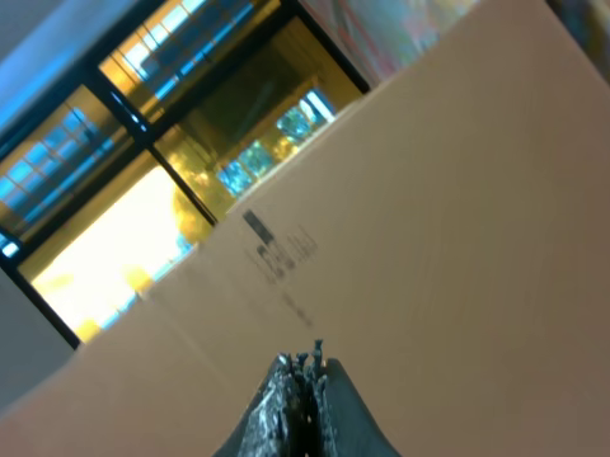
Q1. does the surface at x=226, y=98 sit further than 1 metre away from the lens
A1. Yes

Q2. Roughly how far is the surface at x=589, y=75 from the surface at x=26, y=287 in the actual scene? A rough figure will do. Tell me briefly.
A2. Roughly 3.3 metres in a straight line.

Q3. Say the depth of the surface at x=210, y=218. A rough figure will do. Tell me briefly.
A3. Estimated at 2.9 metres.

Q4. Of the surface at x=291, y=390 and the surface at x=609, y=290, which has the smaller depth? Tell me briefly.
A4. The surface at x=291, y=390, by the look of it.

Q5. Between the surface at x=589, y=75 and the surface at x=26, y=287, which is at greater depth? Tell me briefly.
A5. The surface at x=26, y=287 lies farther out.

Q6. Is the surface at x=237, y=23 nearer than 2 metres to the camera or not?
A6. No

